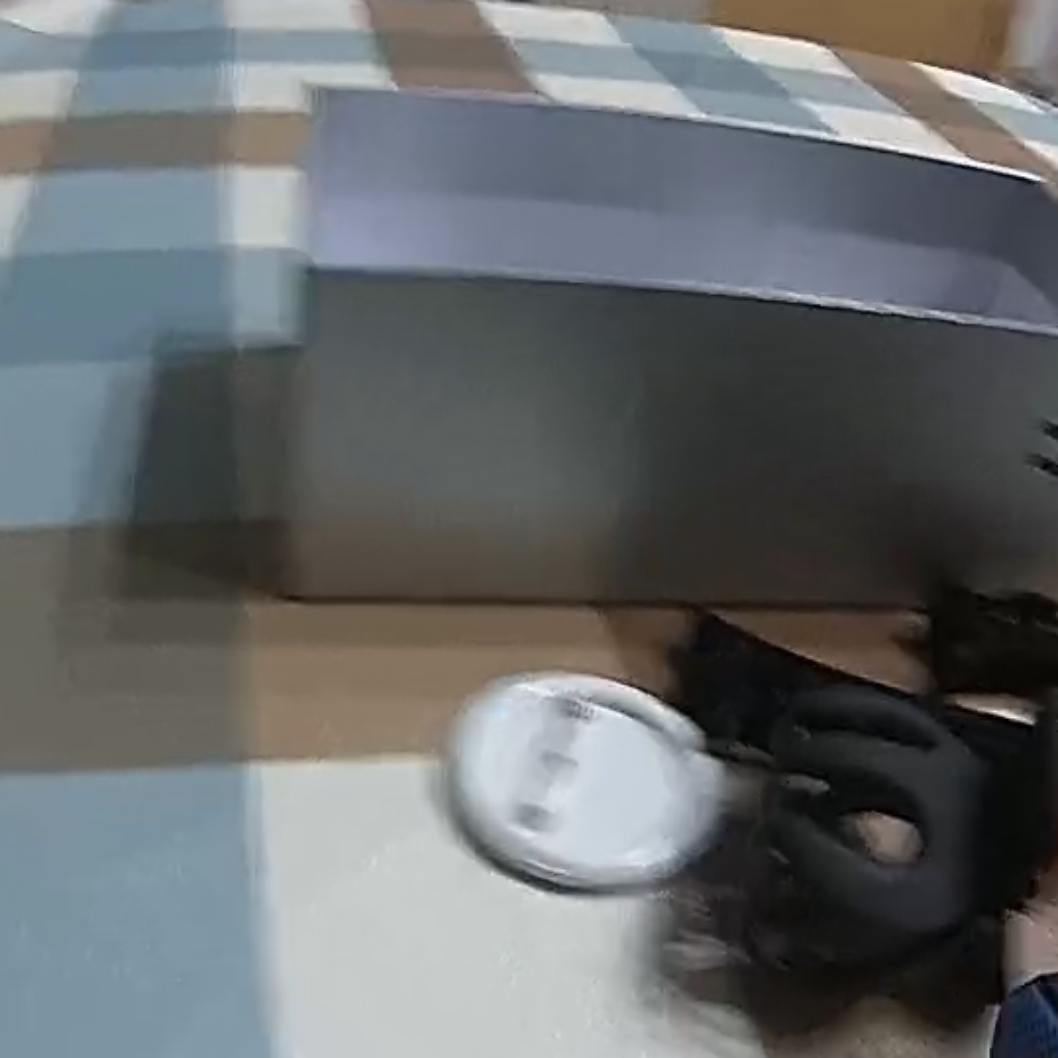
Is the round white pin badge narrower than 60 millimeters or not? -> yep
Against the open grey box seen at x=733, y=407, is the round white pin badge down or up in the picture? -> down
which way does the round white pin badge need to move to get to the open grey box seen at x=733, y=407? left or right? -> right
